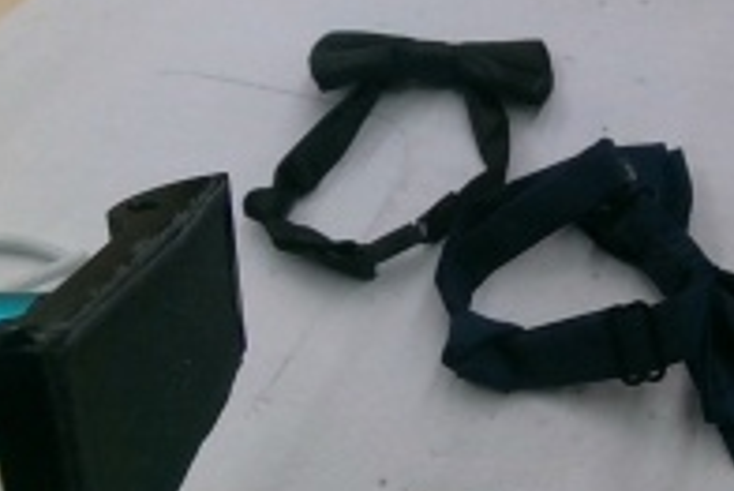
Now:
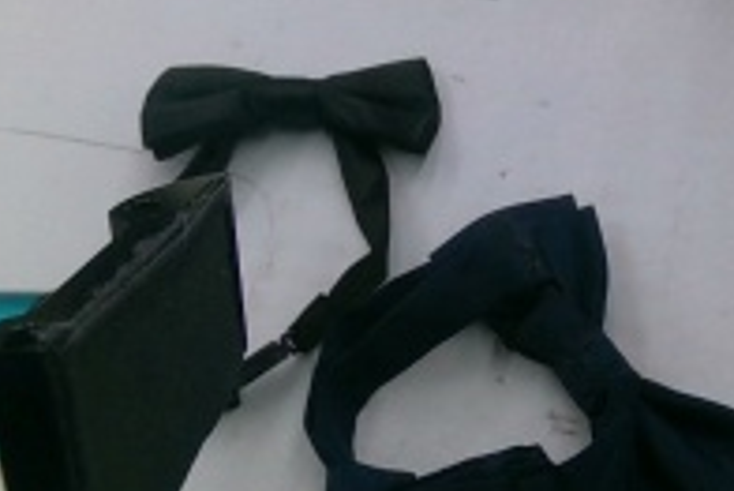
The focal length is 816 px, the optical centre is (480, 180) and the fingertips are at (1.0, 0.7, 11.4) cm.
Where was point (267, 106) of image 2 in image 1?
[412, 61]
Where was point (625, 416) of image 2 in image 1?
[704, 287]
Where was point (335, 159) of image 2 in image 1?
[464, 107]
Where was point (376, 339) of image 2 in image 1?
[497, 221]
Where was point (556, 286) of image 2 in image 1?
[648, 193]
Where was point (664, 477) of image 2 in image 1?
out of view
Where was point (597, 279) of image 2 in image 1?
[682, 199]
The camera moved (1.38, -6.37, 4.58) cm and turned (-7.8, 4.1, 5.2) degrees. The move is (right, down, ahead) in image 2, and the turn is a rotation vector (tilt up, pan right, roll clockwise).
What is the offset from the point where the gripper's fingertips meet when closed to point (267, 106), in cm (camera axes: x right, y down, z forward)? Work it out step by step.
Match in image 1: (412, 61)
Lens distortion: small
With the camera's turn undone = (412, 61) rotated by (7.8, -4.1, -5.2) degrees = (334, -47)
Parallax in y = -47 - 106 = -153 px
Pixels from centre = -47 - 180 = -227 px
Depth = (focal length * move down - pixels from centre * move ahead) / parallax = (816 * (-6.37) - (-227) * 4.58) / (-153) = (-5197.92 - (-1039.66)) / (-153) = -4158.26 / (-153) = 27.2 cm
Right of the camera = (x - centre x) * depth / focal length = (267 - 480) * 27.2 / 816 = -7.1 cm
Down from the camera = (y - centre y) * depth / focal length = (106 - 180) * 27.2 / 816 = -2.5 cm
From the fingertips = (right, down, depth) - fingertips = (-7.1, -2.5, 27.2) - (1.0, 0.7, 11.4) = (-8.1, -3.2, 15.8) cm
Between the fingers? no
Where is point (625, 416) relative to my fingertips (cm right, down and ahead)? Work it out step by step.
Match in image 1: (704, 287)
Lens distortion: small
With the camera's turn undone = (704, 287) rotated by (7.8, -4.1, -5.2) degrees = (645, 157)
Parallax in y = 157 - 416 = -259 px
Pixels from centre = 157 - 180 = -23 px
Depth = (focal length * move down - pixels from centre * move ahead) / parallax = (816 * (-6.37) - (-23) * 4.58) / (-259) = (-5197.92 - (-105.34)) / (-259) = -5092.58 / (-259) = 19.7 cm
Right of the camera = (x - centre x) * depth / focal length = (625 - 480) * 19.7 / 816 = 3.5 cm
Down from the camera = (y - centre y) * depth / focal length = (416 - 180) * 19.7 / 816 = 5.7 cm
From the fingertips = (right, down, depth) - fingertips = (3.5, 5.7, 19.7) - (1.0, 0.7, 11.4) = (2.5, 5.0, 8.3) cm
Between the fingers? no
